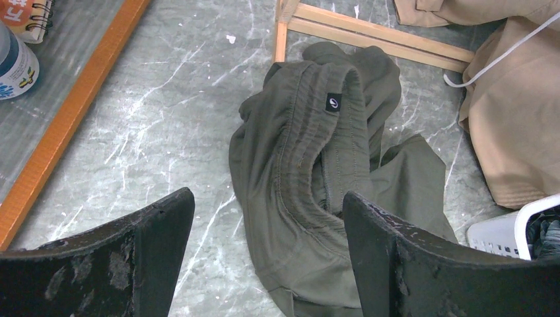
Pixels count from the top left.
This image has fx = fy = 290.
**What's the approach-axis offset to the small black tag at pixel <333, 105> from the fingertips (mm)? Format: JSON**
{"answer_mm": 132}

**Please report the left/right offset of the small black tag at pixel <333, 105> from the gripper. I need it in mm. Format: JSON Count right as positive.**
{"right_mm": 56}

